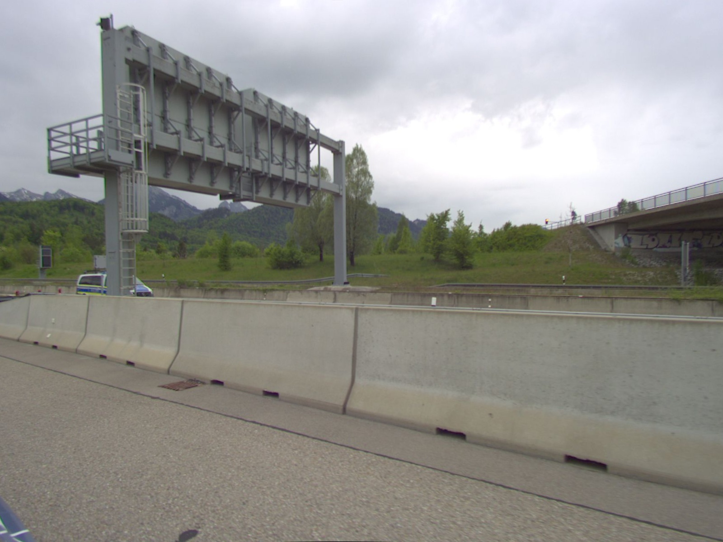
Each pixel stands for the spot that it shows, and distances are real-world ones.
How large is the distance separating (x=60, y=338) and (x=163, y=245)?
65129 millimetres

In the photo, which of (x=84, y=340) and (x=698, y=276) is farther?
(x=698, y=276)

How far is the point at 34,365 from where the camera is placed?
7851mm

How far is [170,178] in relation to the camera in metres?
16.4

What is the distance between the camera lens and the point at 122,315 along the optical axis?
26.9 feet

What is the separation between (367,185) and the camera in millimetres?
54504

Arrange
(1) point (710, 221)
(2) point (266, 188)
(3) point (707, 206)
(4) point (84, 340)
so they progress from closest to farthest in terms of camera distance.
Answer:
(4) point (84, 340), (2) point (266, 188), (3) point (707, 206), (1) point (710, 221)

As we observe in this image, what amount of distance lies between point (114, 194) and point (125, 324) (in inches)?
281

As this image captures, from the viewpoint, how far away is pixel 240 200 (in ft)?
64.6

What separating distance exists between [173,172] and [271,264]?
45.1m

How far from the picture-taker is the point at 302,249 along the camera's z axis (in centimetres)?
6253

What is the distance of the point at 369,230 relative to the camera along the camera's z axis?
54.0 metres

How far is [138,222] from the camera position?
43.6ft

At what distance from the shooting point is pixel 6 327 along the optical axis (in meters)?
12.0

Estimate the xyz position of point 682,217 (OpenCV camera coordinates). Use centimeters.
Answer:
(3146, -510, 4586)

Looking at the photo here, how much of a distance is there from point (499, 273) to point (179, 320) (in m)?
42.8

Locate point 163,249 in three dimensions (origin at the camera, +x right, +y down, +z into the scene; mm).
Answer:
(-31252, -3258, 69763)

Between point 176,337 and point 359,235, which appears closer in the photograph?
point 176,337

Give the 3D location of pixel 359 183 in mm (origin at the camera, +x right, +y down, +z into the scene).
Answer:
(-357, -10290, 54303)

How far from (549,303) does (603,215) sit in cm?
4361

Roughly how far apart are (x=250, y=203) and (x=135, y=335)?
49.4 ft

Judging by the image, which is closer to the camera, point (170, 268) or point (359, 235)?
point (359, 235)

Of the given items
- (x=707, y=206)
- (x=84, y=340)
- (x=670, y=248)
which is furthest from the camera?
(x=670, y=248)
